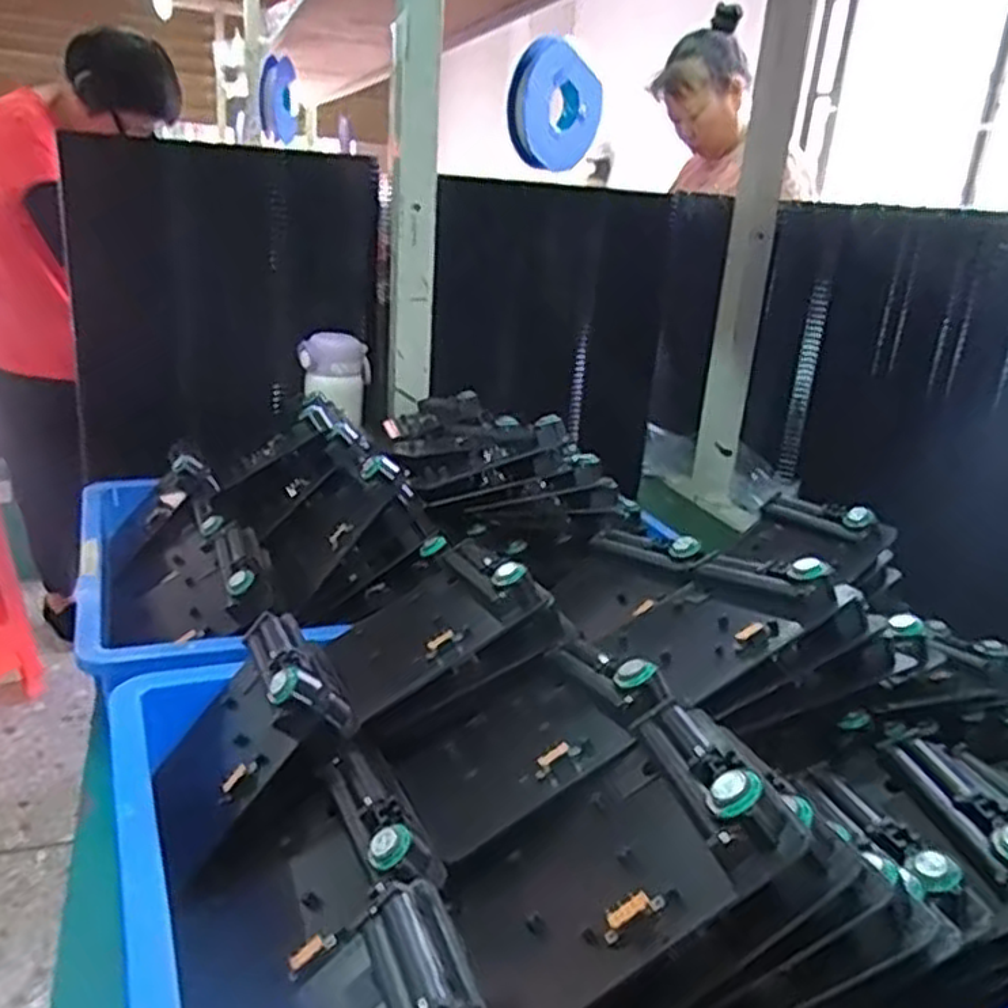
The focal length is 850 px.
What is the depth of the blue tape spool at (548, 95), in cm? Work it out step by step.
Opposite edges: (554, 35), (554, 172)
Physical size: about 23.8 cm
Apparent size = 172 - 35 = 137 px
Depth = focal length * physical size / apparent size = 850 * 23.8 / 137 = 147.7 cm
